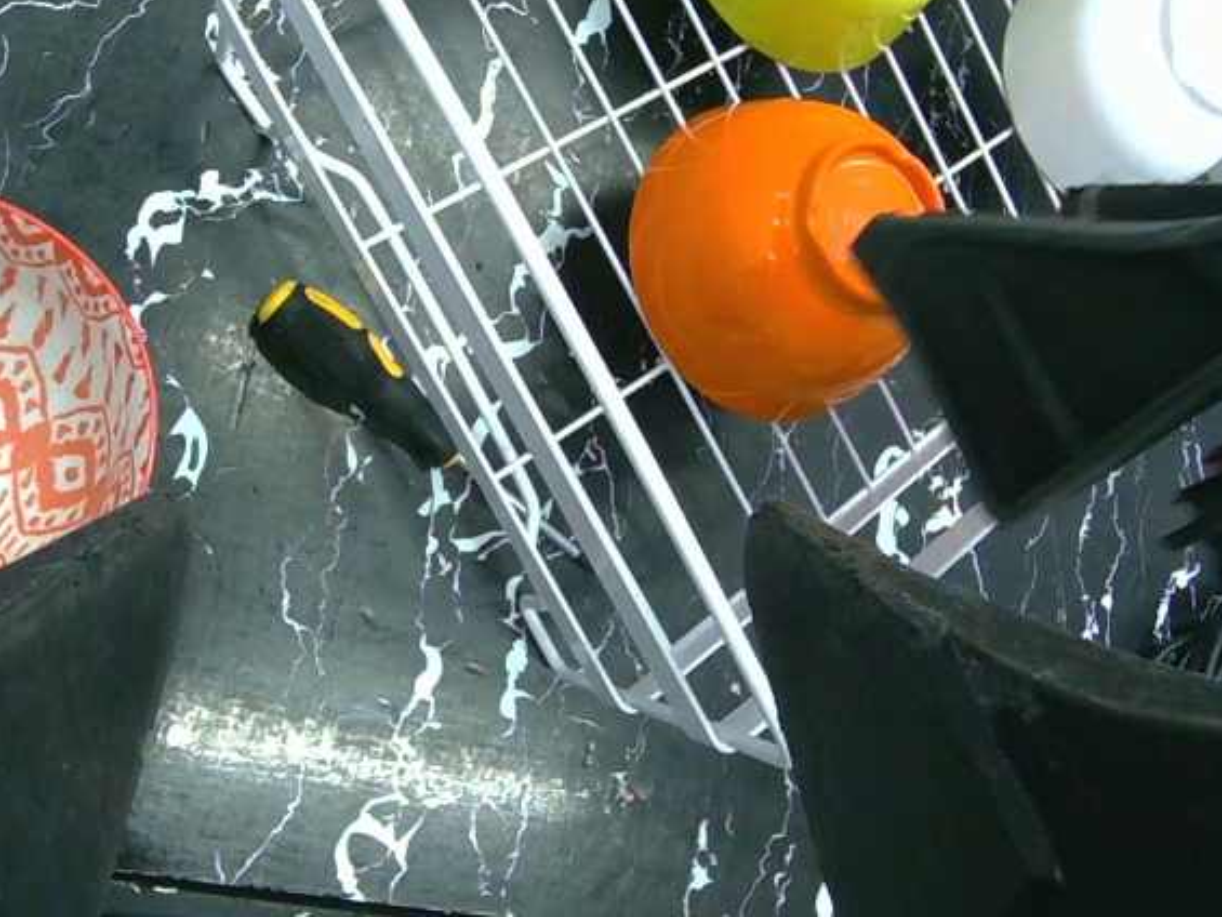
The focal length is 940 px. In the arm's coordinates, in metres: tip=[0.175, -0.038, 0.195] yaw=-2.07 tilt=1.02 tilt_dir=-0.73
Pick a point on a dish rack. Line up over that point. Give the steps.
Dish rack: pixel (422, 234)
Spot straight below the gripper: (279, 510)
Error right in the picture: about 0.016 m
Error up in the picture: about 0.068 m
Picture right, in the arm's axes = (cos(yaw), sin(yaw)) = (cos(-2.07), sin(-2.07)) = (-0.479, -0.878)
Picture up, in the arm's axes = (-sin(yaw), cos(yaw)) = (0.878, -0.479)
Move = error right * picture right + error up * picture up = 0.016 * (-0.479, -0.878) + 0.068 * (0.878, -0.479) = (0.052, -0.047) m
Goal = tip + move = (0.175, -0.038) + (0.052, -0.047) = (0.227, -0.085) m
Length of the move = sqrt(0.052^2 + (-0.047)^2) = 0.070 m
Lined up to begin with (within 0.02 m)? 0.070 >= 0.02, so no
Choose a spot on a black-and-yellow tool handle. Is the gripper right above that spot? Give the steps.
Black-and-yellow tool handle: pixel (321, 344)
Spot straight below the gripper: (279, 510)
Error right in the picture: about 0.008 m
Error up in the picture: about 0.054 m
Picture right, in the arm's axes = (cos(yaw), sin(yaw)) = (cos(-2.07), sin(-2.07)) = (-0.479, -0.878)
Picture up, in the arm's axes = (-sin(yaw), cos(yaw)) = (0.878, -0.479)
Move = error right * picture right + error up * picture up = 0.008 * (-0.479, -0.878) + 0.054 * (0.878, -0.479) = (0.044, -0.033) m
Goal = tip + move = (0.175, -0.038) + (0.044, -0.033) = (0.219, -0.071) m
Length of the move = sqrt(0.044^2 + (-0.033)^2) = 0.055 m
Lined up (within 0.02 m)? 0.055 >= 0.02, so no
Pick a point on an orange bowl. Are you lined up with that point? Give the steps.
Orange bowl: pixel (773, 180)
Spot straight below the gripper: (279, 510)
Error right in the picture: about 0.136 m
Error up in the picture: about 0.103 m
Picture right, in the arm's axes = (cos(yaw), sin(yaw)) = (cos(-2.07), sin(-2.07)) = (-0.479, -0.878)
Picture up, in the arm's axes = (-sin(yaw), cos(yaw)) = (0.878, -0.479)
Move = error right * picture right + error up * picture up = 0.136 * (-0.479, -0.878) + 0.103 * (0.878, -0.479) = (0.025, -0.169) m
Goal = tip + move = (0.175, -0.038) + (0.025, -0.169) = (0.200, -0.207) m
Length of the move = sqrt(0.025^2 + (-0.169)^2) = 0.171 m
Lined up (within 0.02 m)? 0.171 >= 0.02, so no
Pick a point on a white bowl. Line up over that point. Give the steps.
White bowl: pixel (1134, 35)
Spot straight below the gripper: (279, 510)
Error right in the picture: about 0.308 m
Error up in the picture: about 0.183 m
Picture right, in the arm's axes = (cos(yaw), sin(yaw)) = (cos(-2.07), sin(-2.07)) = (-0.479, -0.878)
Picture up, in the arm's axes = (-sin(yaw), cos(yaw)) = (0.878, -0.479)
Move = error right * picture right + error up * picture up = 0.308 * (-0.479, -0.878) + 0.183 * (0.878, -0.479) = (0.013, -0.358) m
Goal = tip + move = (0.175, -0.038) + (0.013, -0.358) = (0.188, -0.396) m
Length of the move = sqrt(0.013^2 + (-0.358)^2) = 0.358 m
Lined up to begin with (within 0.02 m)? 0.358 >= 0.02, so no
